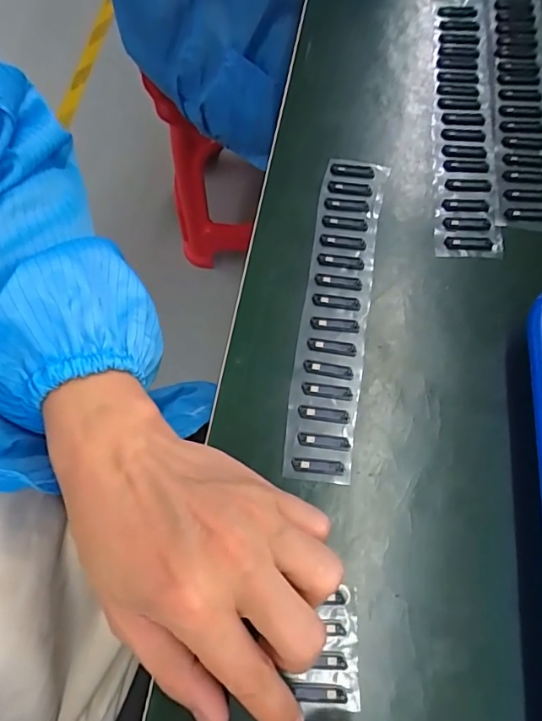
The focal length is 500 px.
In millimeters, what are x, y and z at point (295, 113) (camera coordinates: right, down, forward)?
(17, -169, 346)

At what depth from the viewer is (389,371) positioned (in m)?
0.271

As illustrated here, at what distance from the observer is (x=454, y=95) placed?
342 millimetres

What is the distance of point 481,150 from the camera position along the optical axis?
1.057 ft

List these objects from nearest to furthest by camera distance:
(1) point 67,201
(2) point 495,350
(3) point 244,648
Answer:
(3) point 244,648, (2) point 495,350, (1) point 67,201

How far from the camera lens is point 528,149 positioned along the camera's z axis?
321 mm

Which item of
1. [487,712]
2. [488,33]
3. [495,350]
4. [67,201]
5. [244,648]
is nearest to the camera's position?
[244,648]

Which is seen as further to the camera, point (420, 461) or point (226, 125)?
point (226, 125)

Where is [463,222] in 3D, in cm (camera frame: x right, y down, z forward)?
(11.8, -8.4, 30.5)

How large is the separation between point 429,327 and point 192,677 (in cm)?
21.0

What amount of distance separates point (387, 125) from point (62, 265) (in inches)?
8.98

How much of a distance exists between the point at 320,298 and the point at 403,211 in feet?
0.256

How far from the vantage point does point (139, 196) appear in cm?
111.2

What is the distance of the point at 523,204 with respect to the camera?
1.004 feet

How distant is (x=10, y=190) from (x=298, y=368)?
0.610ft

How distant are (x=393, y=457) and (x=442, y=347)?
0.068 m

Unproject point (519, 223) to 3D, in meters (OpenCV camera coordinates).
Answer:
(0.151, -0.083, 0.303)

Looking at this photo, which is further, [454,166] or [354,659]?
[454,166]

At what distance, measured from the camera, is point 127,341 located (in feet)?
0.857

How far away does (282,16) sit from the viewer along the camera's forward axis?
2.007ft

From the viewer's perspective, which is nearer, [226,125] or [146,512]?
[146,512]

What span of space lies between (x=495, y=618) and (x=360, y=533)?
7.1 cm

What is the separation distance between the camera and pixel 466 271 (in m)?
0.294
